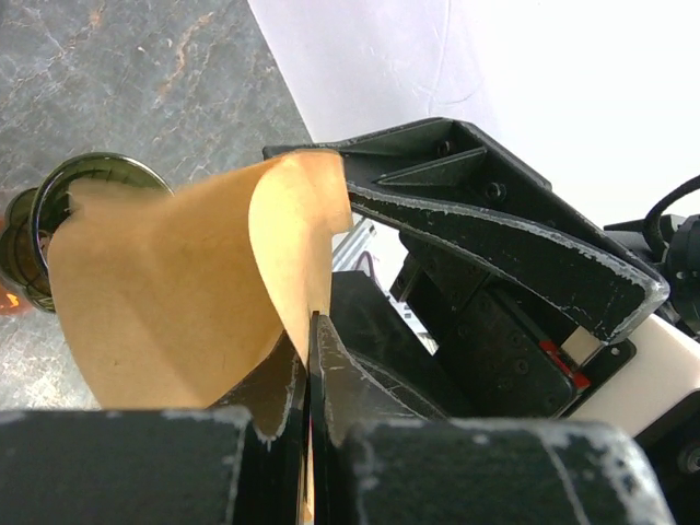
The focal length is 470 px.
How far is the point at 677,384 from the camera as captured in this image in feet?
0.51

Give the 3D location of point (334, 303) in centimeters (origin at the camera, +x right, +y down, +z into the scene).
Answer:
(-0.7, 1.8, 20.2)

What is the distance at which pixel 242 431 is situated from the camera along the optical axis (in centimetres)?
3.4

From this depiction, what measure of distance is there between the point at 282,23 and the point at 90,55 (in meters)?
0.34

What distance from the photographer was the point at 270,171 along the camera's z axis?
137mm

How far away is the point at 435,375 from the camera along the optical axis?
19.5 centimetres

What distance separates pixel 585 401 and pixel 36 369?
0.46m

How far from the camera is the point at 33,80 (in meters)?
0.44

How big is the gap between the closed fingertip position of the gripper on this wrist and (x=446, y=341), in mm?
76

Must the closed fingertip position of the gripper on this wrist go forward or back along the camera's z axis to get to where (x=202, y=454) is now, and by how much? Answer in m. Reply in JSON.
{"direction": "back", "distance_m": 0.118}

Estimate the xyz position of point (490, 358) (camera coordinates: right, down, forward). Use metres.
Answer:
(0.053, 0.037, 0.185)

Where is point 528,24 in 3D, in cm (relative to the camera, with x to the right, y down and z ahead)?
(23.0, -30.9, 62.8)

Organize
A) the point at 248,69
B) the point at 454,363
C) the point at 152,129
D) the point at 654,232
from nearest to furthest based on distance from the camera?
the point at 454,363
the point at 654,232
the point at 152,129
the point at 248,69

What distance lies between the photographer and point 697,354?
156 millimetres

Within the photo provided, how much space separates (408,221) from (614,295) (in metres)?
0.06

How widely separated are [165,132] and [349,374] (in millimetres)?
552

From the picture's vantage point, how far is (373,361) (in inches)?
7.30

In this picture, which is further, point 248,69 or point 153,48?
point 248,69

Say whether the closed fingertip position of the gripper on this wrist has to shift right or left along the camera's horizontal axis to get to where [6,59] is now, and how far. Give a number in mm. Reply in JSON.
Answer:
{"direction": "left", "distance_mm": 315}

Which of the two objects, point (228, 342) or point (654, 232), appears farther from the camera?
point (654, 232)

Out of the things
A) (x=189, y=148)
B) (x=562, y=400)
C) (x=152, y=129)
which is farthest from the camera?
(x=189, y=148)

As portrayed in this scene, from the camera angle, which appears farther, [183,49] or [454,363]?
[183,49]

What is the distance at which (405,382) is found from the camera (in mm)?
184

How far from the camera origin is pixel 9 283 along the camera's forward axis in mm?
307

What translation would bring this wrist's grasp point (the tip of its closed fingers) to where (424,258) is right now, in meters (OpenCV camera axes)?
(0.045, -0.021, 0.060)

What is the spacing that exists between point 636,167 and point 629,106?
88 mm

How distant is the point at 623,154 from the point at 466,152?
0.61 meters
